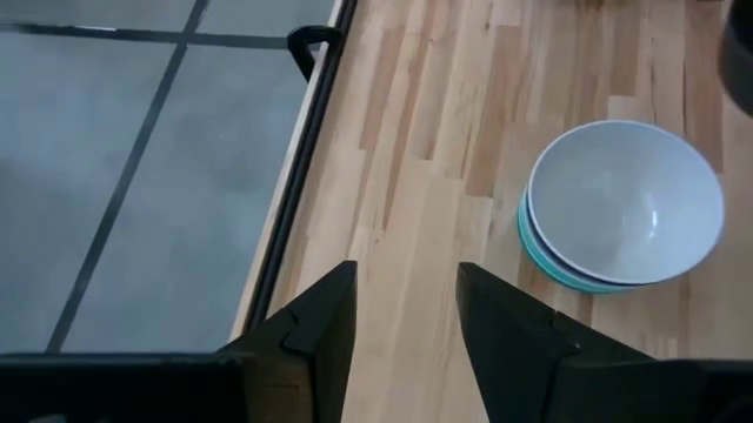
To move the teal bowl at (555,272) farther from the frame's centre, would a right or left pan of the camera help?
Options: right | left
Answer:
left
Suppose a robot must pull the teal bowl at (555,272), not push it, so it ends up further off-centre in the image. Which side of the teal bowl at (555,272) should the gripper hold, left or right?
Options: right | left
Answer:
right
